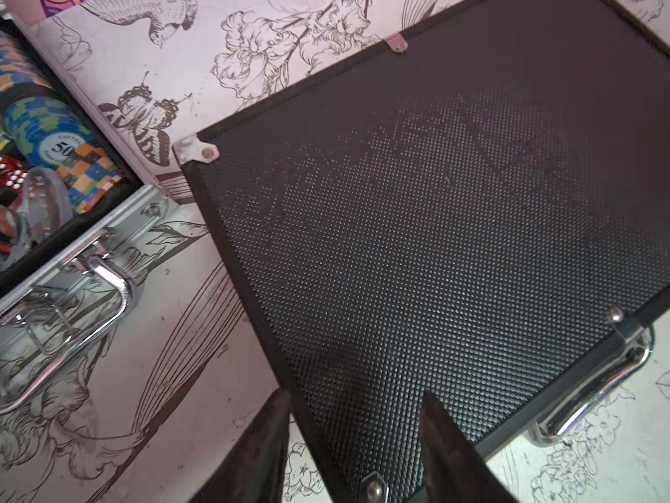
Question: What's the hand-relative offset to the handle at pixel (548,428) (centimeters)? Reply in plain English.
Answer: Travel 12.0 centimetres to the right, 8.5 centimetres down and 4.5 centimetres forward.

